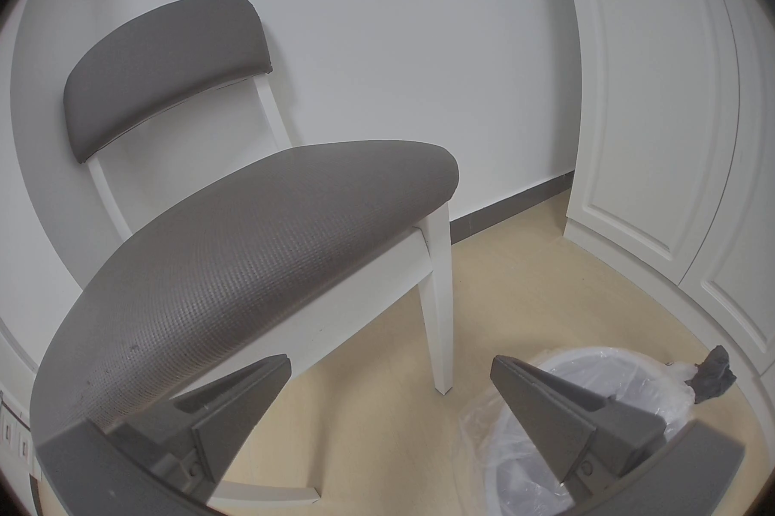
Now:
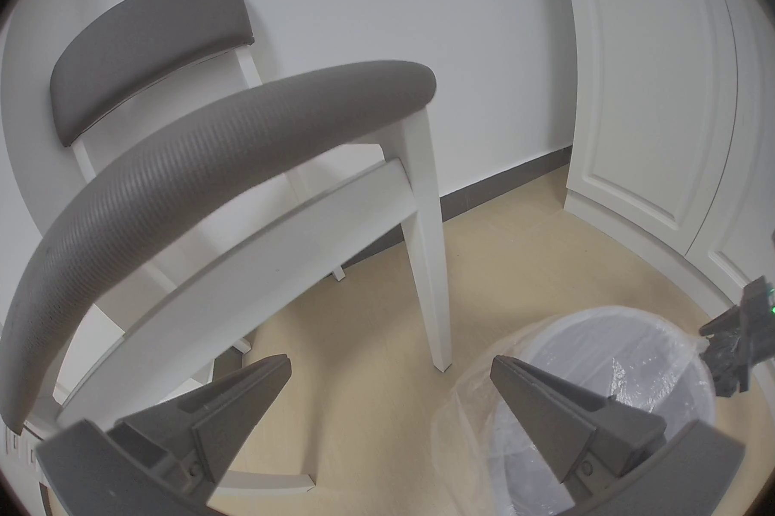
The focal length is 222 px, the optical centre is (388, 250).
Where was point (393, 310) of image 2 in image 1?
[398, 334]
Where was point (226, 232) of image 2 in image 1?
hidden
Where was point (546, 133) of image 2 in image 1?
[548, 158]
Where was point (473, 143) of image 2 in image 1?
[478, 172]
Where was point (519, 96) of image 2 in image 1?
[524, 125]
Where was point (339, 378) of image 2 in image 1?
[345, 397]
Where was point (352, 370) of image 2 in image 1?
[358, 390]
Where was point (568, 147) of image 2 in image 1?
[569, 172]
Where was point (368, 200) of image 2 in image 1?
[394, 268]
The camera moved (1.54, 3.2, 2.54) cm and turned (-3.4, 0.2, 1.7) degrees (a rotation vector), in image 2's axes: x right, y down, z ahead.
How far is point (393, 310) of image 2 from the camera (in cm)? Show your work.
Same point in image 1: (398, 334)
Lens distortion: small
Corrected for the turn = (398, 334) rotated by (3.4, -0.2, -1.7) degrees = (399, 319)
Disparity in y = 319 - 310 = 9 px, too small to triangulate
Estimated depth ≈ 51.0 cm
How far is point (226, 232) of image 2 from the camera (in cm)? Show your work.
Same point in image 1: hidden, so can't triangulate
Estimated depth ≈ 46.7 cm
